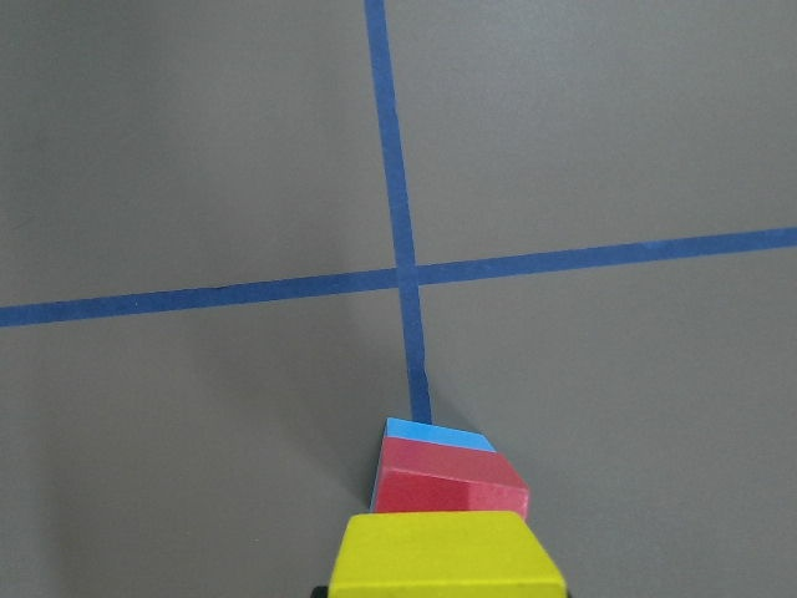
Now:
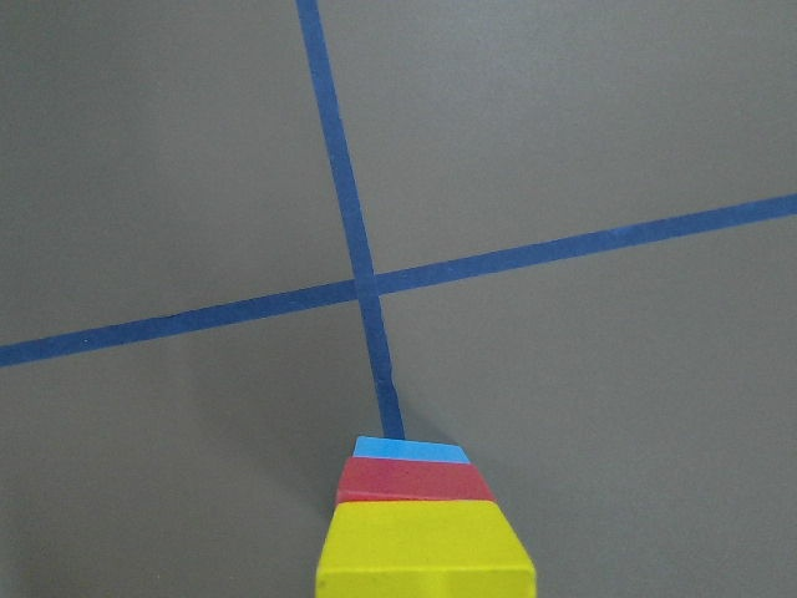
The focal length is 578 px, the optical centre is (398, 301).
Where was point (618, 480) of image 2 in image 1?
[630, 481]
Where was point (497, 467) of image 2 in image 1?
[517, 459]
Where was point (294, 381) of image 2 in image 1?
[331, 360]
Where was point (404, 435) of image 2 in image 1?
[431, 419]
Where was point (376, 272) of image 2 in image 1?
[418, 263]
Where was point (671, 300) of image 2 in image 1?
[696, 315]
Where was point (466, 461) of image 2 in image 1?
[490, 449]
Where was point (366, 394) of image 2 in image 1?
[398, 378]
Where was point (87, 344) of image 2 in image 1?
[137, 307]
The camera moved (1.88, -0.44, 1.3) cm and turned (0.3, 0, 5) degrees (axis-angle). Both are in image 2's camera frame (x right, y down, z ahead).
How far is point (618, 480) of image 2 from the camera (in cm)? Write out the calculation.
In image 1: (630, 481)
Lens distortion: small
Without the rotation = (630, 481) rotated by (-0.3, 0, -5) degrees = (645, 463)
Parallax in x = 645 - 618 = 27 px
Pixels from centre = 645 - 398 = 247 px
Depth = (focal length · move right - pixels from centre · move ahead) / parallax = (578 · 1.88 - 247 · 1.3) / 27 = (1086.64 - 321.1) / 27 = 765.54 / 27 = 28.4 cm
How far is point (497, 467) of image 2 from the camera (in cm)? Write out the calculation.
In image 1: (517, 459)
Lens distortion: small
Without the rotation = (517, 459) rotated by (-0.3, 0, -5) degrees = (531, 451)
Parallax in x = 531 - 497 = 34 px
Pixels from centre = 531 - 398 = 133 px
Depth = (focal length · move right - pixels from centre · move ahead) / parallax = (578 · 1.88 - 133 · 1.3) / 34 = (1086.64 - 172.9) / 34 = 913.74 / 34 = 26.9 cm
